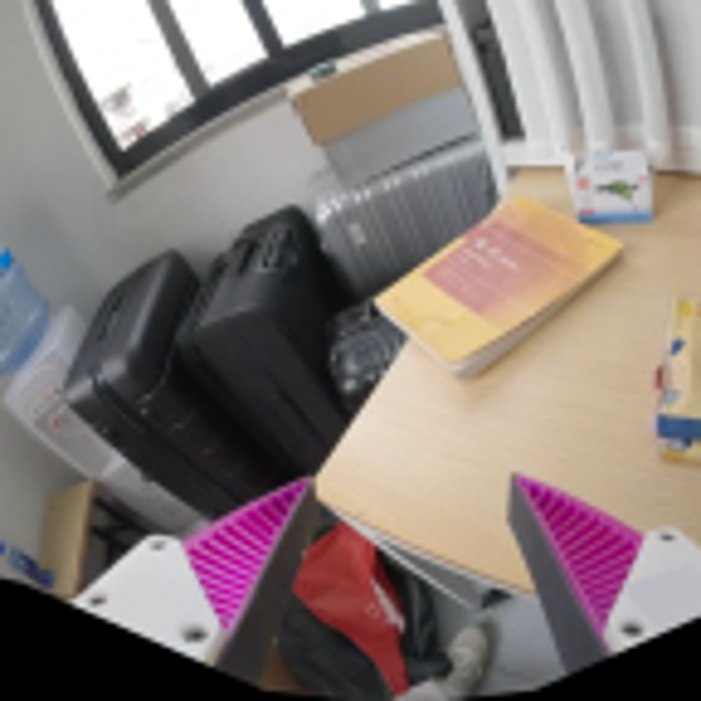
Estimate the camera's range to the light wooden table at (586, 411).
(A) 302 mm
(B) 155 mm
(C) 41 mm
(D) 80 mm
A
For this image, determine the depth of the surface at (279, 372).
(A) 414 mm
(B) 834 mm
B
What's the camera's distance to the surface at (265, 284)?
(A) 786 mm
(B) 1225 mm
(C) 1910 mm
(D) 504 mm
A
